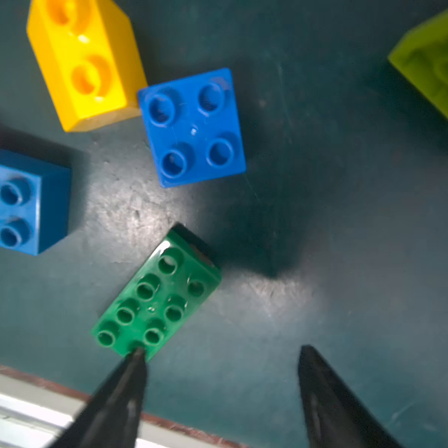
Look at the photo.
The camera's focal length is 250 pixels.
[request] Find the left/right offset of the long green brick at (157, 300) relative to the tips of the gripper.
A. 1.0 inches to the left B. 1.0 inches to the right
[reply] A
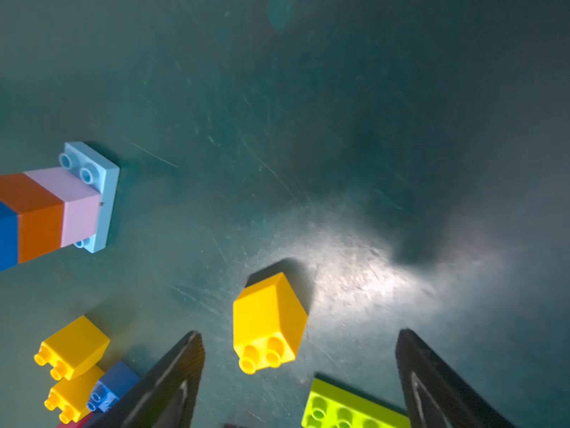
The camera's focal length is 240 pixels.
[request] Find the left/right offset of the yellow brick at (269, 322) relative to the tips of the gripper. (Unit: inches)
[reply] 0.5 inches to the left
